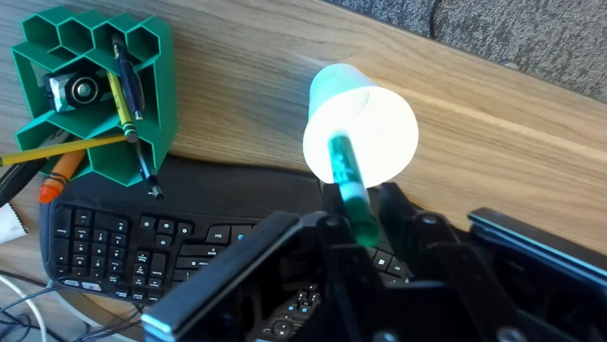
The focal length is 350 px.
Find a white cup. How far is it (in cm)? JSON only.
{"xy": [359, 108], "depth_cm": 24.9}
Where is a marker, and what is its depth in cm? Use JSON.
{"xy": [55, 182], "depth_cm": 27.3}
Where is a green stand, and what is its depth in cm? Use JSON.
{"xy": [68, 42], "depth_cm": 27.6}
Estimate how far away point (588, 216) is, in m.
0.465
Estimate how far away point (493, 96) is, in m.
0.368
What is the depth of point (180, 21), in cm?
30.9
